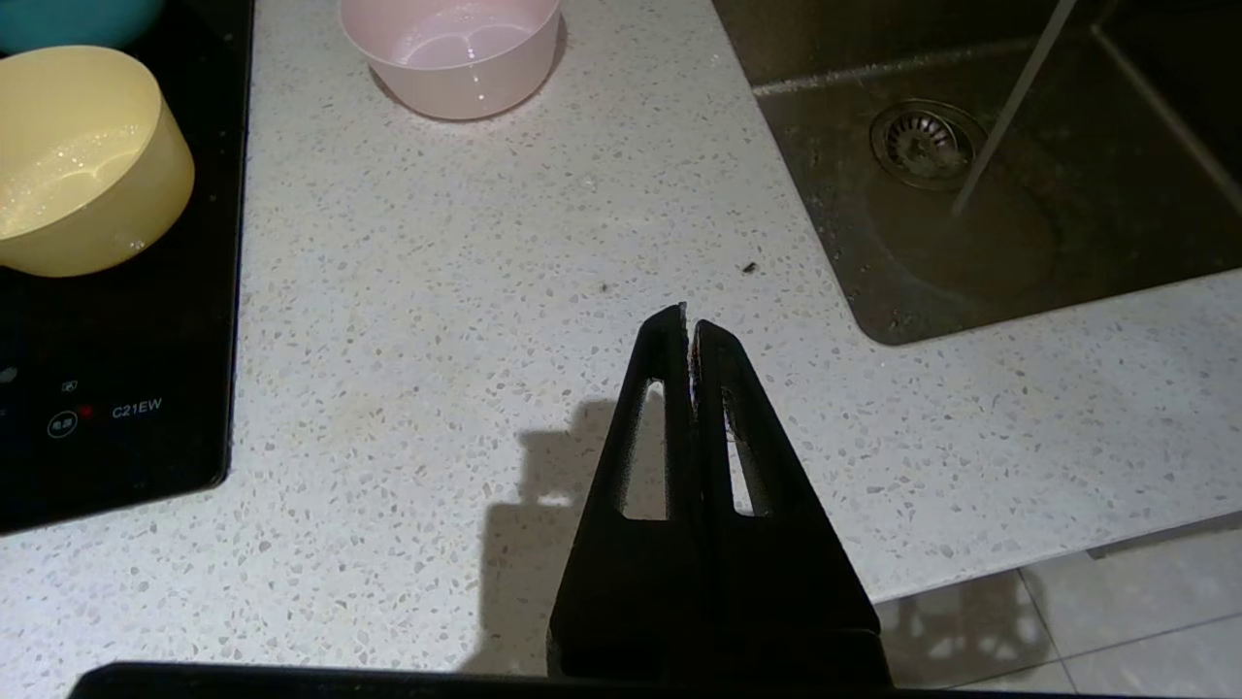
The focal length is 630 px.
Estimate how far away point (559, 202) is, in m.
0.331
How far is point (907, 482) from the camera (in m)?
0.259
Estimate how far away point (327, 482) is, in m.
0.271
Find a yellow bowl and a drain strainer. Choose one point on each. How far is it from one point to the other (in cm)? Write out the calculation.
Yellow bowl: at (97, 163), depth ≈ 34.9 cm
Drain strainer: at (925, 134), depth ≈ 62.6 cm
Gap in the image plane ≈ 60.8 cm
Depth gap = 62.6 - 34.9 = 27.7 cm
Total distance = √(gap in the image plane² + depth gap²) = √(60.8² + 27.7²) = 66.8 cm
